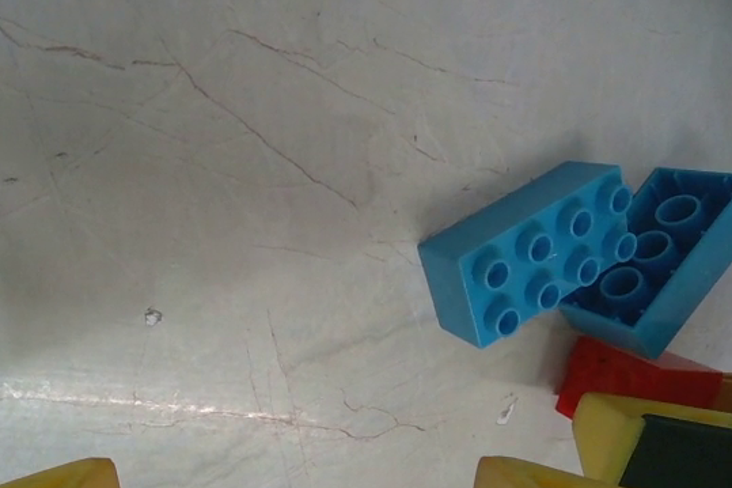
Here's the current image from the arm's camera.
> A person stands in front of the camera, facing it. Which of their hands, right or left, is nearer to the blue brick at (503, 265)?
Left.
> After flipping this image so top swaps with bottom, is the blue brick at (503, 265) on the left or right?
Right.
